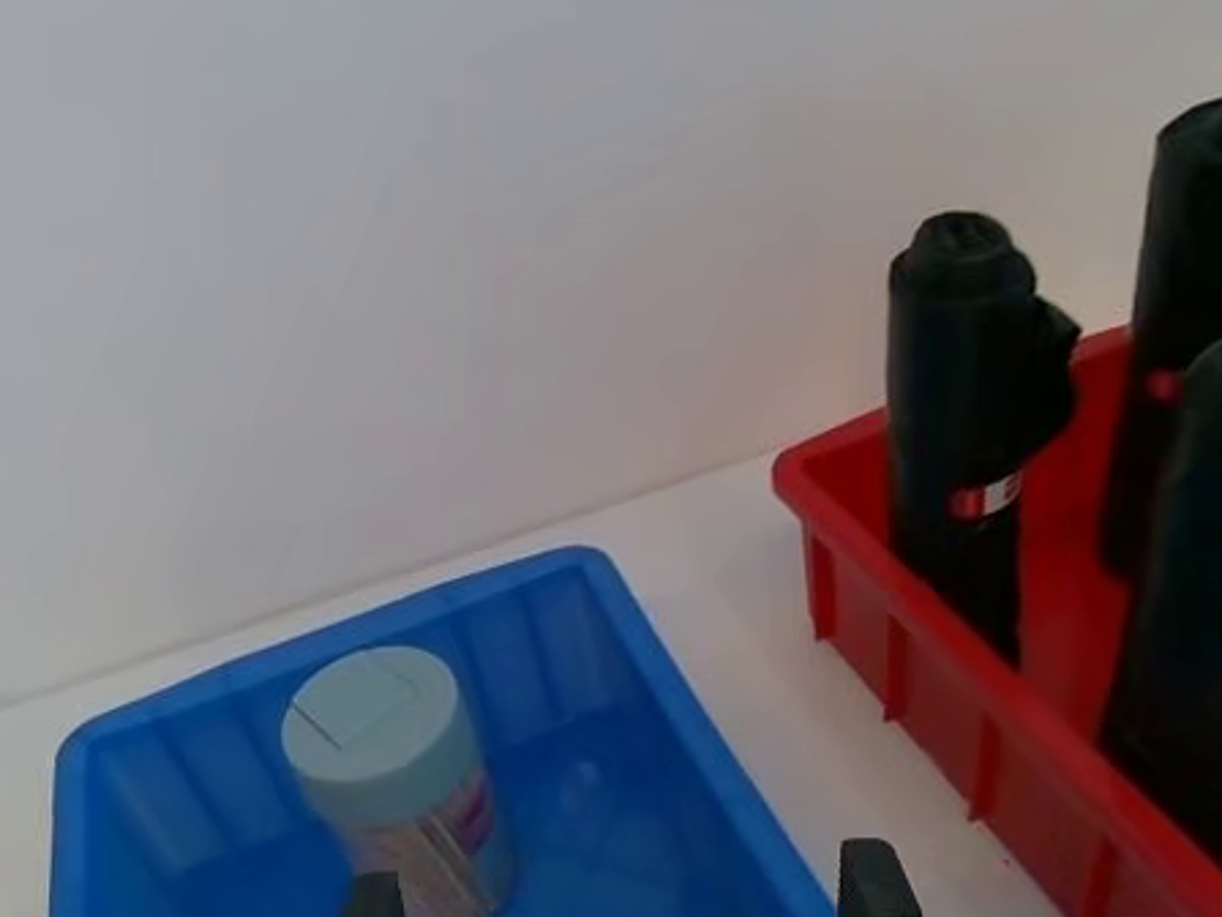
> The lid near (375, 730) less wide than 0.065 meters?
yes
> From where this photo was taken, how far away is the lid near (375, 730)? (Unit: meters)
0.278 meters
